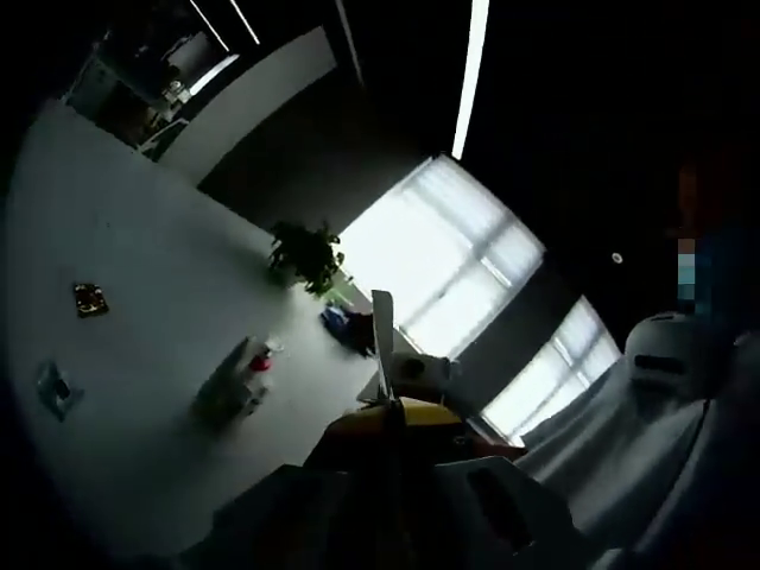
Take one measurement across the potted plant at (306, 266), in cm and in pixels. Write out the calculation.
Real size: about 28.7 cm
Edges: (306, 229), (306, 290)
Size in the image = 290 - 229 = 61 px
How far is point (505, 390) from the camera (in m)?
2.308
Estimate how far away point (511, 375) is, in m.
2.296
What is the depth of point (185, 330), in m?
0.367
